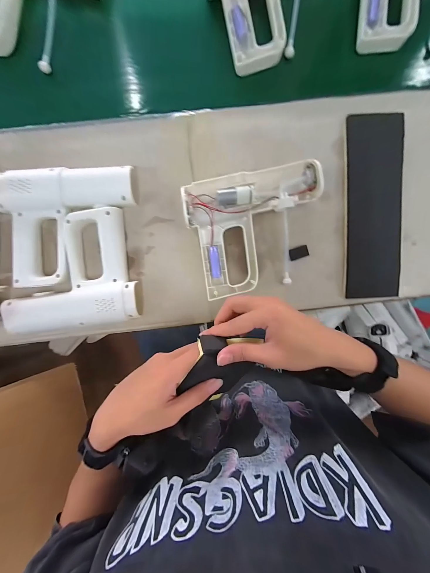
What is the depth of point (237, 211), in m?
0.34
